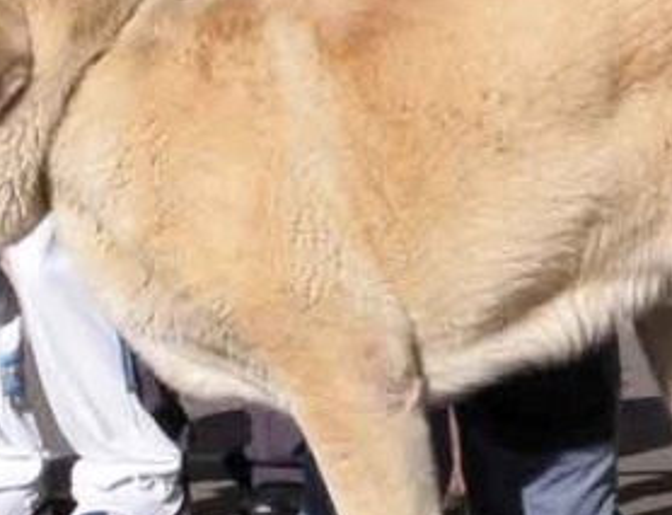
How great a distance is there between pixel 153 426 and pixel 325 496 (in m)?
2.72

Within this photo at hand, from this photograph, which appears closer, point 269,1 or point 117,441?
point 269,1

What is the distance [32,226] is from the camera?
11.0 m

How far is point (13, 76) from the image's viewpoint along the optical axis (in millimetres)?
10545

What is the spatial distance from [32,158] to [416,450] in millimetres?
859

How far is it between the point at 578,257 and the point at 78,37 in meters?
0.92

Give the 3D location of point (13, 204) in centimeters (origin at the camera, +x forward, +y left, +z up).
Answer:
(1086, 56, 9)

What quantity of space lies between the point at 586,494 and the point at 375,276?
1.02 metres

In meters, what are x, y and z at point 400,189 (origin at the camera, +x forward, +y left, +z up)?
(10.52, -0.11, 0.11)

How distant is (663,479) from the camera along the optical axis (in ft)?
52.1

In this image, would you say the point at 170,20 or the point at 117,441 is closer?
the point at 170,20

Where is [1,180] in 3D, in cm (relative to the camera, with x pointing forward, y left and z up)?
(1079, 57, 13)

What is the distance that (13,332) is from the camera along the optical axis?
1456 cm

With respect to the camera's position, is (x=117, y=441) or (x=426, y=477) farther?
(x=117, y=441)

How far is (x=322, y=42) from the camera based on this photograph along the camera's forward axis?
10591 mm

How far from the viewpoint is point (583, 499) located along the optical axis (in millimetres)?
11310

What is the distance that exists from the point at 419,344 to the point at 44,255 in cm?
358

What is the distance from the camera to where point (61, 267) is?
46.3 feet

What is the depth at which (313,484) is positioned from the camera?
38.4 ft

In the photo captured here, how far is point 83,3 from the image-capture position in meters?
10.6

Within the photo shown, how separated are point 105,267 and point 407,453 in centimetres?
64
